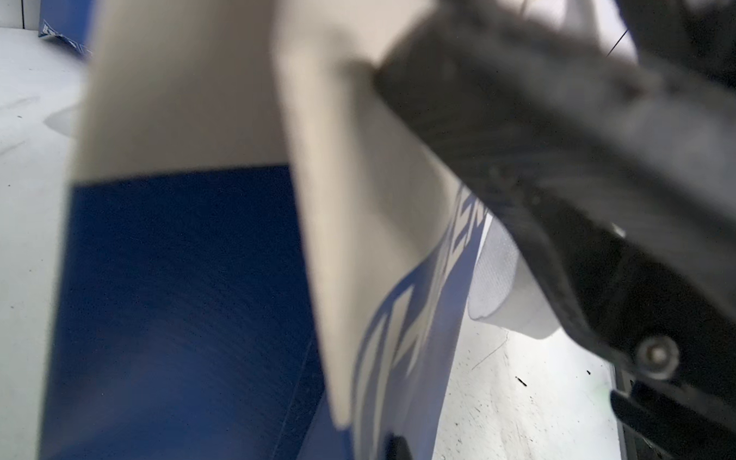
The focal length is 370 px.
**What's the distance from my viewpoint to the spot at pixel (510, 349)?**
Roughly 38 cm

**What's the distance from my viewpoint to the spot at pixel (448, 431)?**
Roughly 27 cm

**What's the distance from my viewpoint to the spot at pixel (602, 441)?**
Roughly 35 cm

